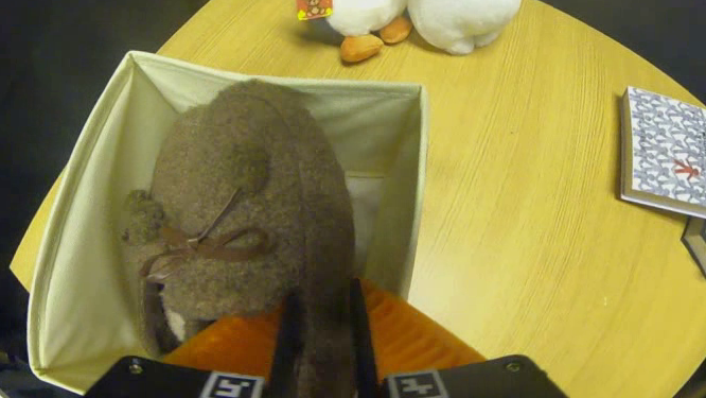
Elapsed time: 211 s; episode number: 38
What distance separates the wooden table at pixel (x=540, y=197) from the fuzzy brown shoe at pixel (x=258, y=197)?
A straight line from the wooden table at pixel (x=540, y=197) to the fuzzy brown shoe at pixel (x=258, y=197) would be 310 millimetres long.
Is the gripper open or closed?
The gripper is partly closed, with fuzzy brown material between its fingers.
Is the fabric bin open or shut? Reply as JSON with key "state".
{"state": "open"}
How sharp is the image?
The image is somewhat soft and grainy, but the main objects are clear enough to make out.
Please compare the fuzzy brown shoe at pixel (x=258, y=197) and the open cream fabric storage box at pixel (x=88, y=252) and say which is nearer to the camera.
Looking at the fuzzy brown shoe at pixel (x=258, y=197) and the open cream fabric storage box at pixel (x=88, y=252), the camera sits closer to the fuzzy brown shoe.
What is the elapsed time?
211 s
